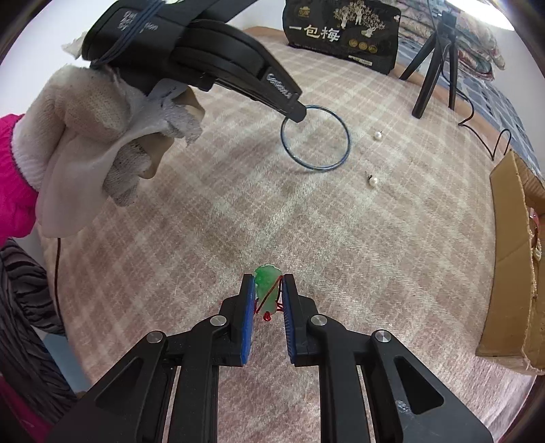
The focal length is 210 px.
Operator: Not the pixel distance, the real one: how far is the spot at (412, 106) from the spot at (90, 197) (m)? Format: JSON
Robot: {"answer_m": 0.379}
Operator: For the log: distance between the spot at (177, 81) and the spot at (315, 134) (m)? Format: JSON
Robot: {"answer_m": 0.151}
Operator: distance camera the spot at (176, 268)
Answer in m. Format: JSON
Robot: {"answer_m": 0.156}
Operator: Estimate depth: the spot at (412, 106). Answer in m. Format: JSON
Robot: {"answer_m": 0.220}
Operator: Is the spot at (90, 197) nearer to the camera than the spot at (315, 134), or the other way round? Format: JSON
Robot: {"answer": "spot at (90, 197)"}
